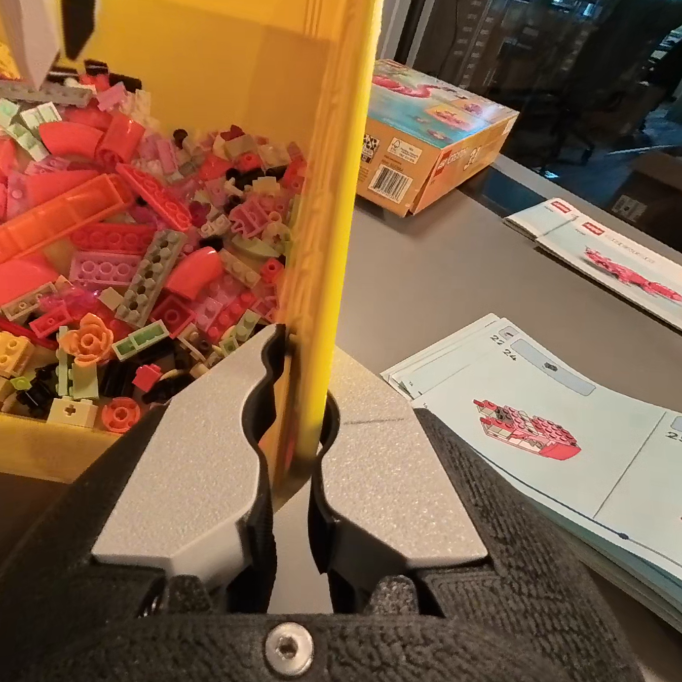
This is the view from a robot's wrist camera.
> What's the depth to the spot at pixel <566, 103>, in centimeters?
364.2 centimeters
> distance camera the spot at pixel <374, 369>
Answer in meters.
0.244 meters
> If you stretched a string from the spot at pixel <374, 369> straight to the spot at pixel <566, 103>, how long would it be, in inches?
167.7 inches
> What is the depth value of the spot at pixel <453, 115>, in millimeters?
447 millimeters
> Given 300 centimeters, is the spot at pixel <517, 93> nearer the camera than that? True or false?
False
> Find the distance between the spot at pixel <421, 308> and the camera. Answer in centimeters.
30.2 centimeters
